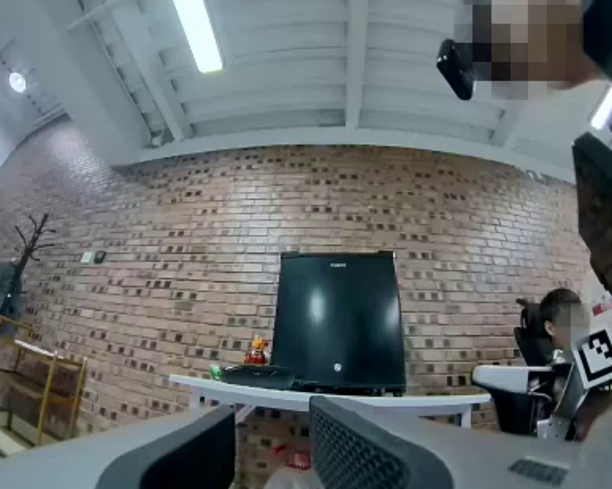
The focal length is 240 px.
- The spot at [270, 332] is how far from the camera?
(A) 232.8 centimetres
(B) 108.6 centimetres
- B
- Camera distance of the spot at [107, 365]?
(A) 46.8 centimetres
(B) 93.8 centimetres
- B
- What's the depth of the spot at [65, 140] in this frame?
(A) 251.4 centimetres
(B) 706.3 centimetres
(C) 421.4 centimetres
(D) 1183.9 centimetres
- A
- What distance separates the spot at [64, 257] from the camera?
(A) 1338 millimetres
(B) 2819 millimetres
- A
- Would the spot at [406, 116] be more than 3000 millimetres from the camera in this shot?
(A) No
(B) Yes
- A
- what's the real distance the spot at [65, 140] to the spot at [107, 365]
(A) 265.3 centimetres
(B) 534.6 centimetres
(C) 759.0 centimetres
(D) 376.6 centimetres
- D
